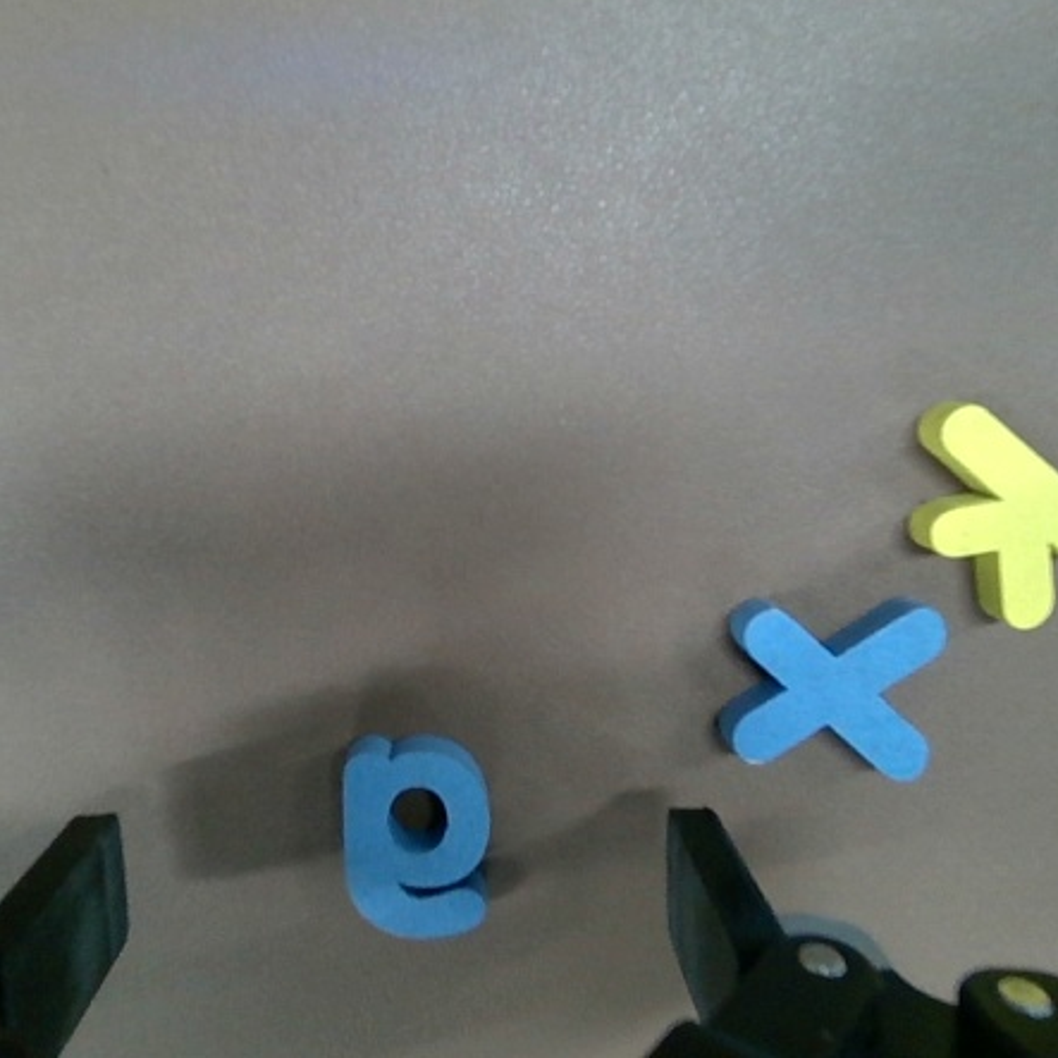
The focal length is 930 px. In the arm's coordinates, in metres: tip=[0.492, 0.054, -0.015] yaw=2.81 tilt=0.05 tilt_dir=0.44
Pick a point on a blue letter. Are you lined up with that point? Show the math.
Blue letter: at (414, 880)
Where the gripper would land: (398, 824)
Offset right in the image ≈ 0.004 m
Offset up in the image ≈ -0.001 m
Image right, in the arm's axes = (cos(yaw), sin(yaw)) = (cos(2.81), sin(2.81)) = (-0.946, 0.326)
Image up, in the arm's axes = (-sin(yaw), cos(yaw)) = (-0.326, -0.946)
Move = offset right × image right + offset up × image up = 0.004 × (-0.946, 0.326) + (-0.001) × (-0.326, -0.946) = (-0.003, 0.002) m
New position = tip + move = (0.492, 0.054) + (-0.003, 0.002) = (0.489, 0.056) m
Distance to move = √((-0.003)² + 0.002²) = 0.004 m
Lined up (within 0.02 m)? 0.004 < 0.02, so yes
